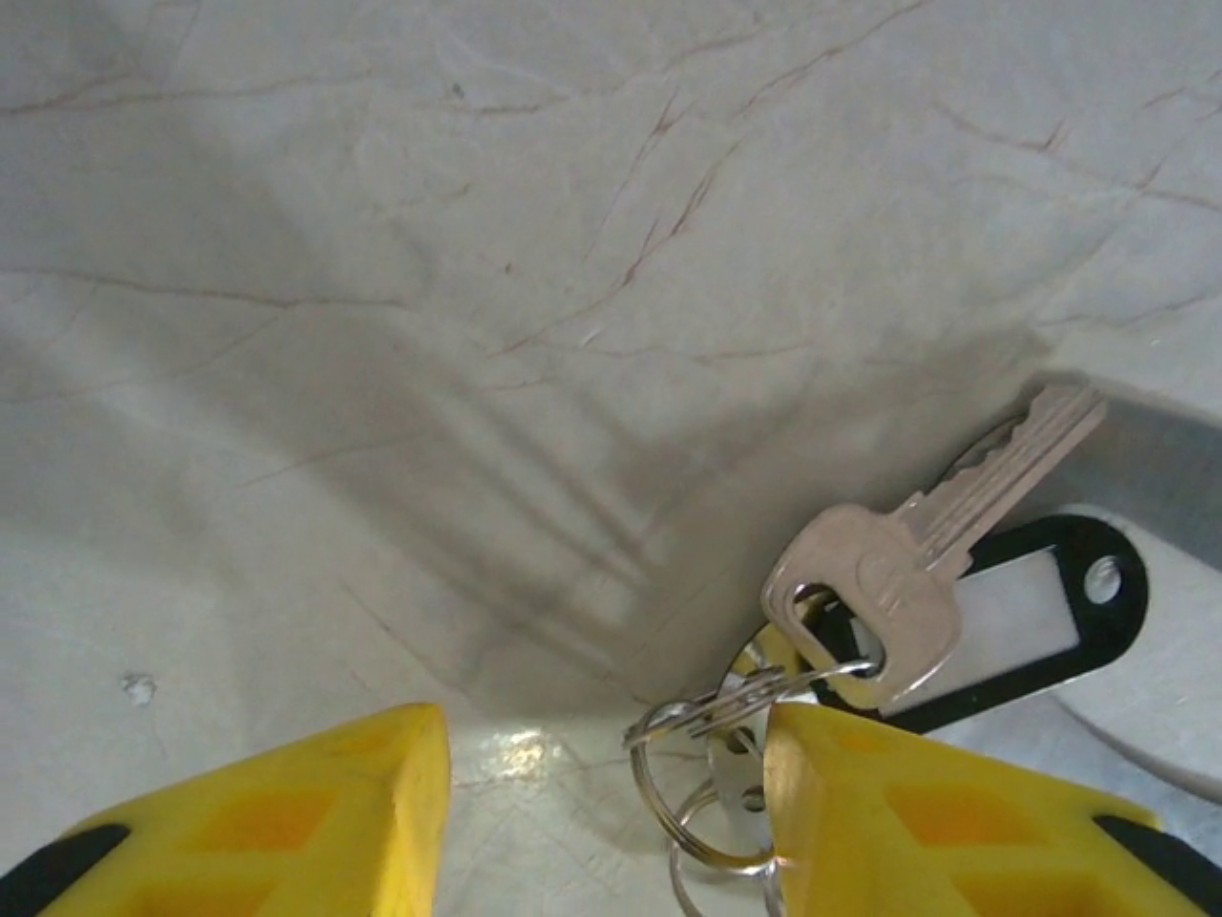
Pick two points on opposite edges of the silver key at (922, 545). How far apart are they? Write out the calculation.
True span: about 5.3 cm
Edges: (808, 660), (1082, 386)
Span in pixels = sqrt((1082 - 808)^2 + (660 - 386)^2) = 387 px
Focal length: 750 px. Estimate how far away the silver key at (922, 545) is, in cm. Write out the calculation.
Distance = focal length * true span / span in pixels = 750 * 5.3 / 387 = 10.3 cm
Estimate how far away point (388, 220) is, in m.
0.09
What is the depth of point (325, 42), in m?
0.09
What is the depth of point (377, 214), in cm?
9.1
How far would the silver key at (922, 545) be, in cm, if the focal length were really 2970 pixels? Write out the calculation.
Distance = focal length * true span / span in pixels = 2970 * 5.3 / 387 = 40.7 cm
